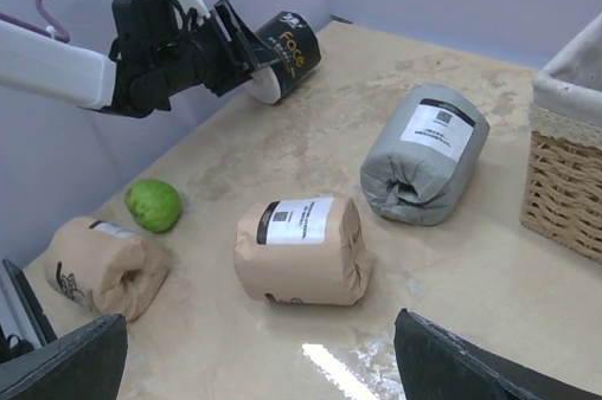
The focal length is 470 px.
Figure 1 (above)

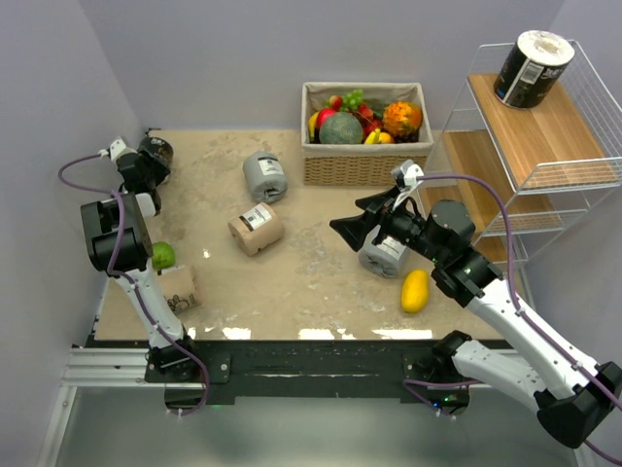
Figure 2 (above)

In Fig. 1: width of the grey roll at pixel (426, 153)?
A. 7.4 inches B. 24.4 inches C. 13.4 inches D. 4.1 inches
D
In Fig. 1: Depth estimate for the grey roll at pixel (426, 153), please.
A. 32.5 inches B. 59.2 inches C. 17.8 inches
C
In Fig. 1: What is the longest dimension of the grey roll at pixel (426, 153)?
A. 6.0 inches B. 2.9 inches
A
